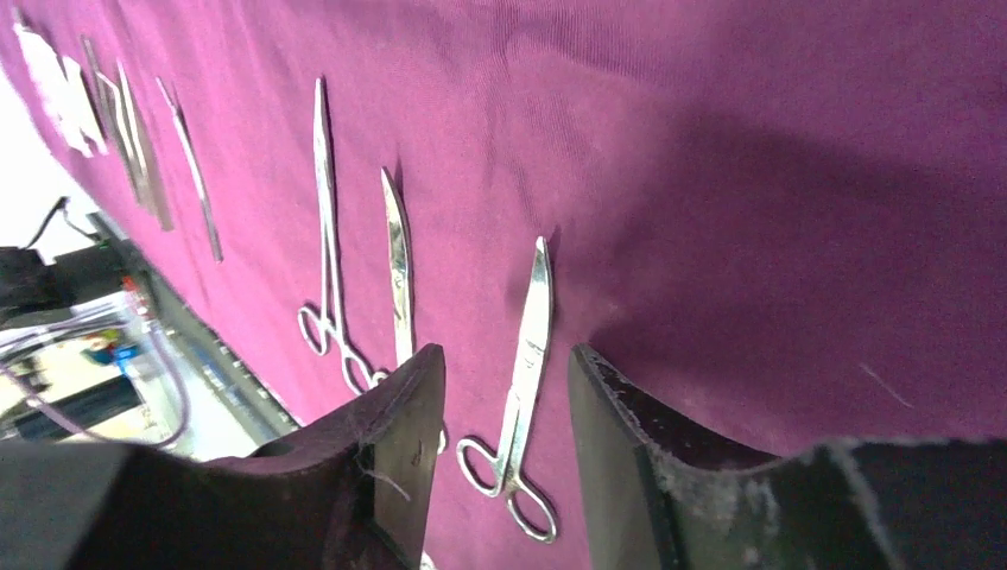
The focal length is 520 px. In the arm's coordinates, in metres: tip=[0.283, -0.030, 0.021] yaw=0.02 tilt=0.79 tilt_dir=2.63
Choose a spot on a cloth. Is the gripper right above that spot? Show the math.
Cloth: pixel (742, 151)
Where the gripper would land: (535, 333)
Error right in the picture ~ 0.050 m
Error up in the picture ~ 0.063 m
Picture right, in the arm's axes = (cos(yaw), sin(yaw)) = (cos(0.02), sin(0.02)) = (1.000, 0.020)
Picture up, in the arm's axes = (-sin(yaw), cos(yaw)) = (-0.020, 1.000)
Move = error right * picture right + error up * picture up = 0.050 * (1.000, 0.020) + 0.063 * (-0.020, 1.000) = (0.049, 0.064) m
Goal = tip + move = (0.283, -0.030) + (0.049, 0.064) = (0.332, 0.034) m
Length of the move = sqrt(0.049**2 + 0.064**2) = 0.081 m
Lined up (within 0.02 m)? 0.081 >= 0.02, so no
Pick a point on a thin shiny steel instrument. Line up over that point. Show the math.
Thin shiny steel instrument: pixel (505, 460)
Where the gripper would land: (535, 333)
Error right in the picture ~ -0.014 m
Error up in the picture ~ -0.066 m
Picture right, in the arm's axes = (cos(yaw), sin(yaw)) = (cos(0.02), sin(0.02)) = (1.000, 0.020)
Picture up, in the arm's axes = (-sin(yaw), cos(yaw)) = (-0.020, 1.000)
Move = error right * picture right + error up * picture up = -0.014 * (1.000, 0.020) + (-0.066) * (-0.020, 1.000) = (-0.013, -0.066) m
Goal = tip + move = (0.283, -0.030) + (-0.013, -0.066) = (0.270, -0.096) m
Length of the move = sqrt((-0.013)**2 + (-0.066)**2) = 0.067 m
Lined up before the move (within 0.02 m)? 0.067 >= 0.02, so no
